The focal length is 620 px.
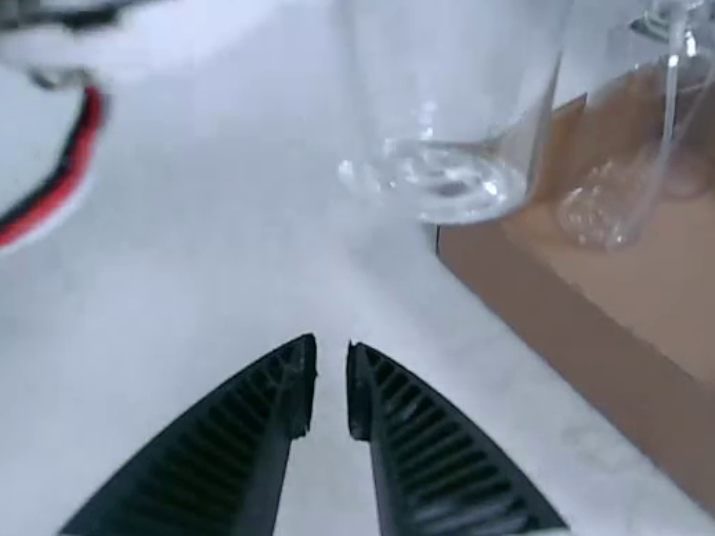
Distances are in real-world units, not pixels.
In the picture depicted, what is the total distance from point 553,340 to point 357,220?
0.424 feet

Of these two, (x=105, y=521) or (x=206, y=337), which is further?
(x=206, y=337)

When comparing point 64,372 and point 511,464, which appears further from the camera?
point 64,372

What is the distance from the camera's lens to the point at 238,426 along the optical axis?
4.17 inches

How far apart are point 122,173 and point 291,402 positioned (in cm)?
28.5

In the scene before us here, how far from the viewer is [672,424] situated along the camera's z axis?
0.20 meters

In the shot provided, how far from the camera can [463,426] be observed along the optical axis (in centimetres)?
10.6

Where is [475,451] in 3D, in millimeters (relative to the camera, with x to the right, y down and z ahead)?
(19, 30, 100)

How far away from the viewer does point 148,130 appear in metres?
0.39

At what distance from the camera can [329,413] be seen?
9.81 inches

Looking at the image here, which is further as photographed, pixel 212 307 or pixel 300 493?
pixel 212 307

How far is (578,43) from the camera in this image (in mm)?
426

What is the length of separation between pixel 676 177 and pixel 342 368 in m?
0.18

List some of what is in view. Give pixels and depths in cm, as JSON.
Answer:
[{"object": "box", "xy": [656, 305], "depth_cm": 27.2}]

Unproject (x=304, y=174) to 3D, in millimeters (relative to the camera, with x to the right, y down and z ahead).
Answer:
(-30, -53, 354)

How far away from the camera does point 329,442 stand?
240 mm

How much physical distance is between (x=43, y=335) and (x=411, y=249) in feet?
0.57

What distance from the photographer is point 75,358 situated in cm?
27.4
